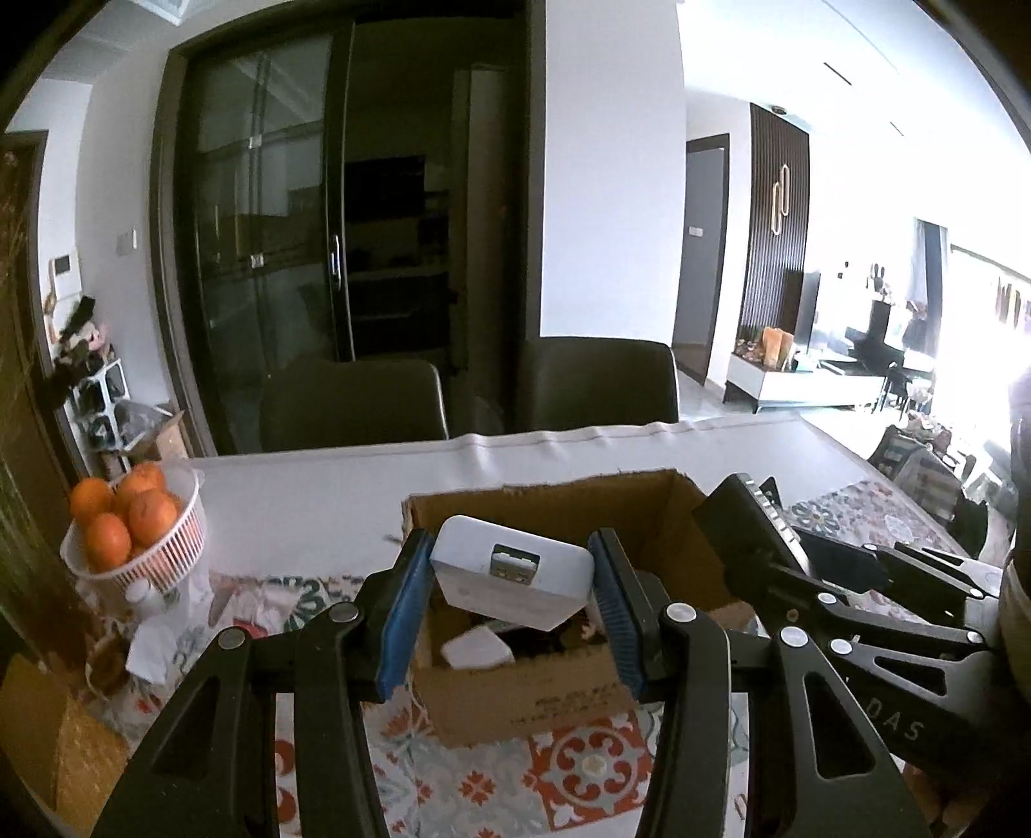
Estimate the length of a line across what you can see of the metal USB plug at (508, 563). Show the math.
Physical span ≈ 1.3 cm
Endpoints: (490, 558), (536, 571)
Span in pixels = √((536 − 490)² + (571 − 558)²) = 48 px
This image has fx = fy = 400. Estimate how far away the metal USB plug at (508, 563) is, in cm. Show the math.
Distance = focal length × physical span ÷ span in pixels = 400 × 1.3 ÷ 48 = 10.8 cm
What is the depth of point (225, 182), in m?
0.99
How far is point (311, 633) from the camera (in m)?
0.07
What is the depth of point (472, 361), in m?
1.70
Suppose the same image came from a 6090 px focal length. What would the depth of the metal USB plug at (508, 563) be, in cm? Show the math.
Distance = focal length × physical span ÷ span in pixels = 6090 × 1.3 ÷ 48 = 164.9 cm
